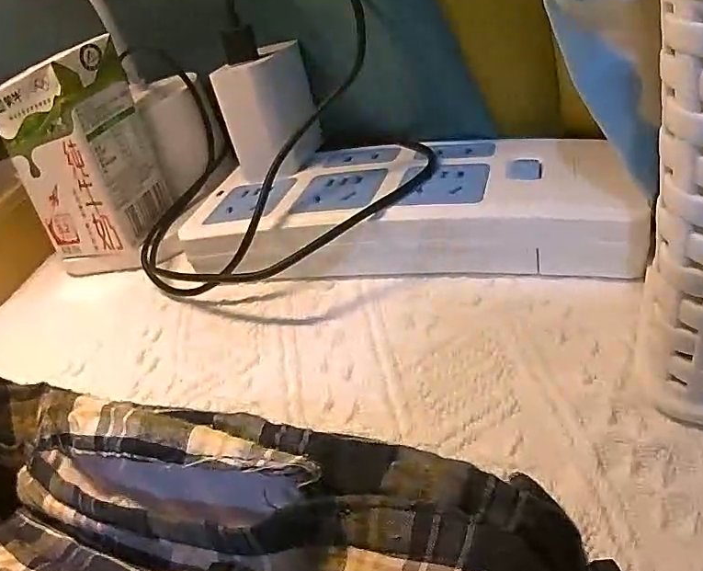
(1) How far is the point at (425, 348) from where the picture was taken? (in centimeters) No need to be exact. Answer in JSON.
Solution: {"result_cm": 17}
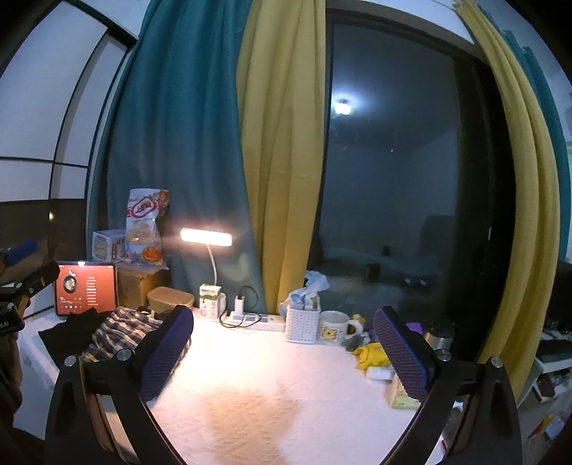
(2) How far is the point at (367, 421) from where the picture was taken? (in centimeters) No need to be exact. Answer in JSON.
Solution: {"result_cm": 31}
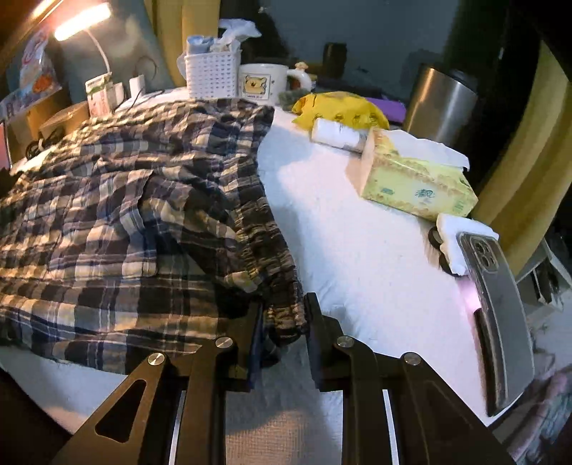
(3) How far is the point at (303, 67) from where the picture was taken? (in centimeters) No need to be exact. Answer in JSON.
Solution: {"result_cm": 32}
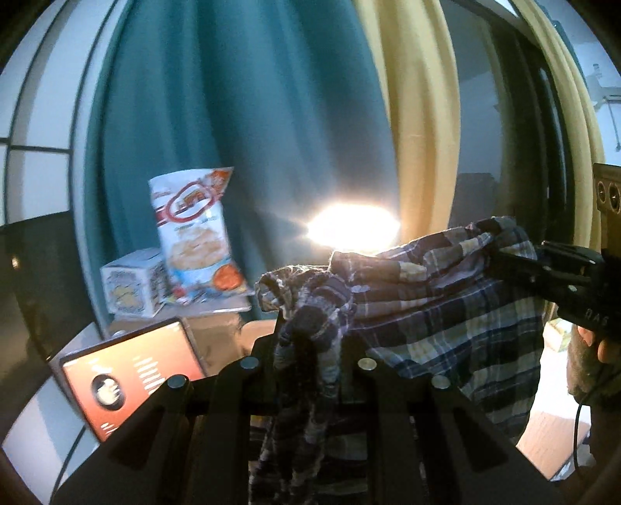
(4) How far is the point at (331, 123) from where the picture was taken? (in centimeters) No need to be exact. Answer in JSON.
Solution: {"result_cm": 42}
